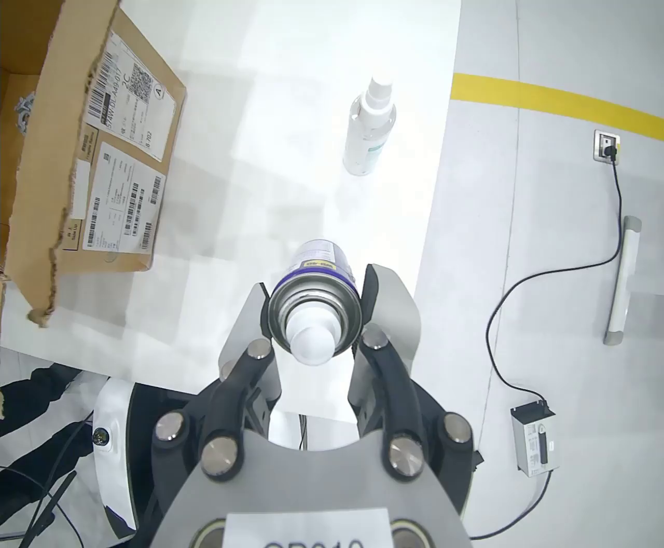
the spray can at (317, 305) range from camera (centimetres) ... 10.4
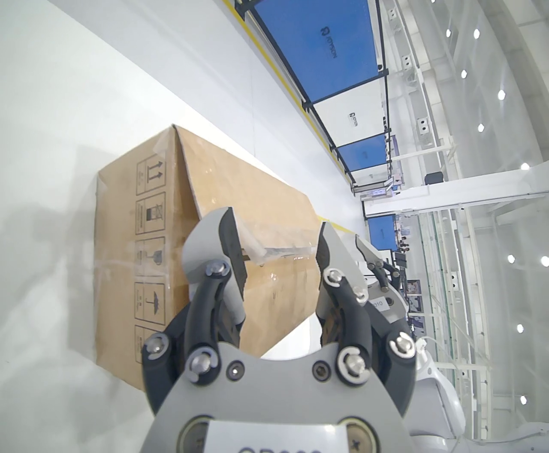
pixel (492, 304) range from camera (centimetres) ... 494.2
